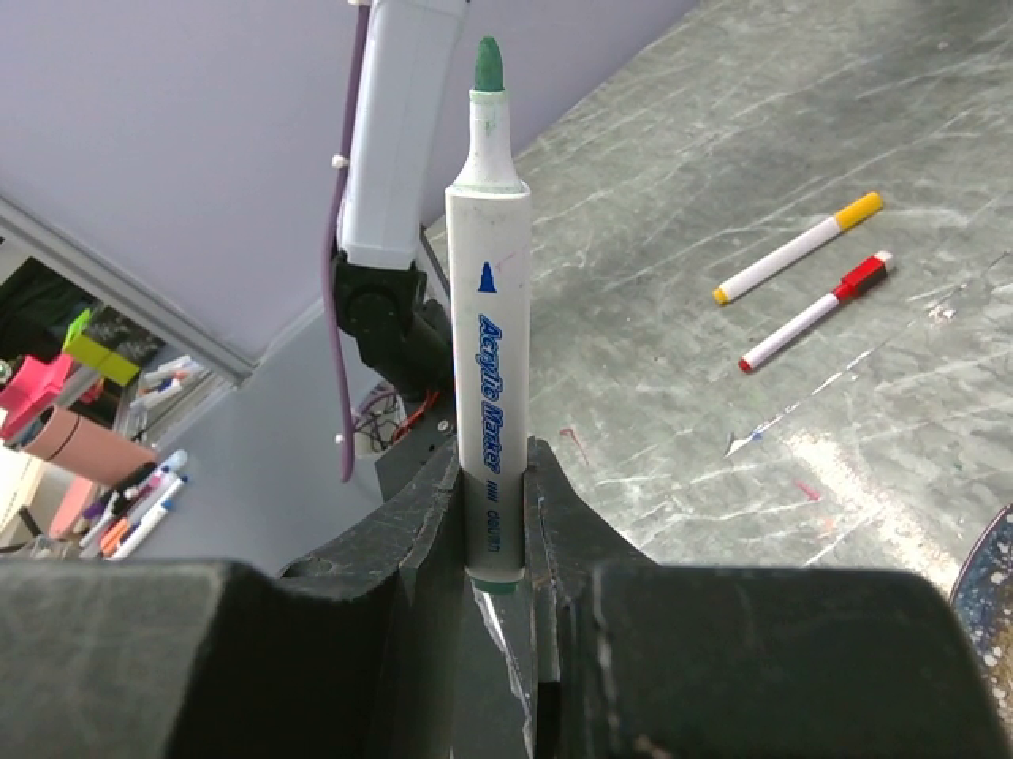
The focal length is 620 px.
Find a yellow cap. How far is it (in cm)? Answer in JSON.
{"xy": [871, 204], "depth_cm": 41.1}
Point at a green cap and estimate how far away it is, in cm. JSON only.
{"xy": [486, 62], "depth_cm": 8.9}
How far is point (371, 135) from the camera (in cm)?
41.1
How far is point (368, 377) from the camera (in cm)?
64.9
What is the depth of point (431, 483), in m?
0.110
